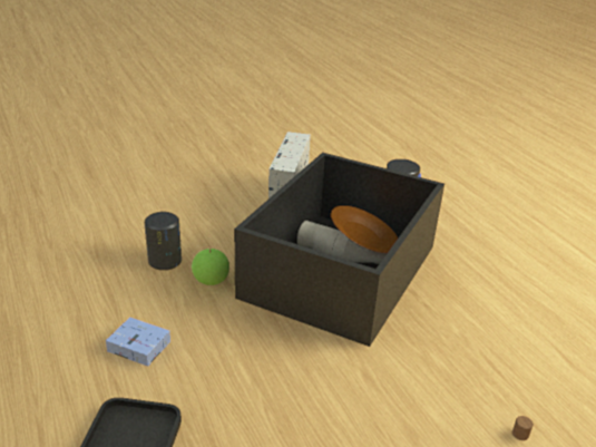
**Question:** Tell me the distance from the viewpoint to the cylinder at (523, 428). Give it in cm.
**Answer:** Its depth is about 107 cm.

**Question:** How much distance separates the camera from the plate at (363, 229) in cm?
**Answer:** Its depth is about 151 cm.

**Question:** In this picture, how far from the camera is the spot at pixel (487, 171) in cm?
**Answer:** 193 cm from the camera.

**Question:** Determine whether the spot at pixel (379, 157) or the spot at pixel (165, 219) is closer to the camera.
**Answer:** Looks like the spot at pixel (165, 219).

**Question:** need distance the cylinder at (523, 428) to the plate at (363, 229)
Give it in cm.
**Answer:** They're about 59 cm apart.

**Question:** The spot at pixel (486, 159) — depth in cm?
**Answer:** It's 200 cm away.

